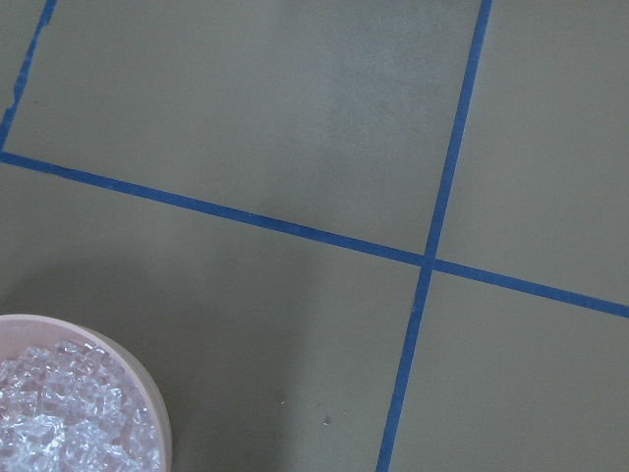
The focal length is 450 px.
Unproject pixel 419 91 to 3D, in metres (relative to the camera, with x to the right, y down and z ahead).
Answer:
(0.096, -0.133, 0.423)

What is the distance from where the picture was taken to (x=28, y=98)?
1.381 ft

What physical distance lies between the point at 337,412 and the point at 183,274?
0.582ft

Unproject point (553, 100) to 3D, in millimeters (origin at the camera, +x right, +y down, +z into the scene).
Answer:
(222, -125, 422)

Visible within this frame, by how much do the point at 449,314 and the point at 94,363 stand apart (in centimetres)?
29.2

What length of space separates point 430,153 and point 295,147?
0.124 meters

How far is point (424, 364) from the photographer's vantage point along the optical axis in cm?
38.9

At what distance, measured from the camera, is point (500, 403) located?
0.384 m

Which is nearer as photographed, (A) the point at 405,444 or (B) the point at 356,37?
(A) the point at 405,444

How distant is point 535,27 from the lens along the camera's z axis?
433 millimetres

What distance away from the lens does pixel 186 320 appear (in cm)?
39.3

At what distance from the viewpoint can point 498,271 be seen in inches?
15.74

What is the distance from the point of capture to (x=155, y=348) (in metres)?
0.389

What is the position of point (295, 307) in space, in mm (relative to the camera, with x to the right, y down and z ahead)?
(-18, 63, 395)

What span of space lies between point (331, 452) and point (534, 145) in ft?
1.068

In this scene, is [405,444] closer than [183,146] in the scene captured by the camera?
Yes

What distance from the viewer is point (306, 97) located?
0.422m

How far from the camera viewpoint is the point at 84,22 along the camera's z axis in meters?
0.432

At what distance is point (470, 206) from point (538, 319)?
0.113 meters

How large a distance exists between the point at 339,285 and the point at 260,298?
69 millimetres

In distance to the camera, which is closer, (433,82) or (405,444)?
(405,444)
